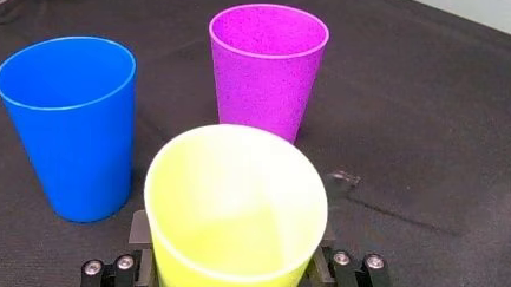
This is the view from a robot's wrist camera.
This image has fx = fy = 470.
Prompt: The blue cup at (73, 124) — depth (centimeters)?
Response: 19 centimeters.

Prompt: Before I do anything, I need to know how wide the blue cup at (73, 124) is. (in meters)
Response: 0.05 meters, roughly.

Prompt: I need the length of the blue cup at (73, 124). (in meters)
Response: That's around 0.09 meters.

